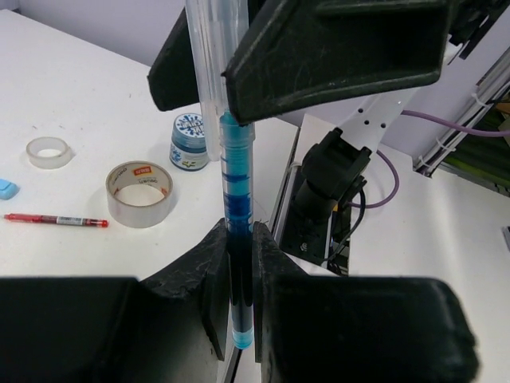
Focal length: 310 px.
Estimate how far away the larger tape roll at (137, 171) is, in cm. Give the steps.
Actual size: about 9.5 cm
Edges: (139, 161), (139, 227)
Size in pixels = 227 - 161 = 66 px
Depth = focal length * actual size / size in pixels = 310 * 9.5 / 66 = 44.6 cm
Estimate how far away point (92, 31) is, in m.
0.707
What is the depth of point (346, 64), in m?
0.093
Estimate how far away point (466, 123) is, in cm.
61.7
